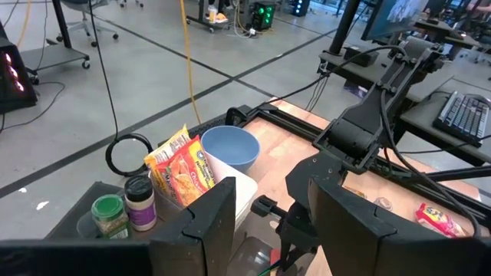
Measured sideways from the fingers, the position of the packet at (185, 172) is thirteen centimetres left.
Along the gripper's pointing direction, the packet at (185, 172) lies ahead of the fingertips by thirty-four centimetres.
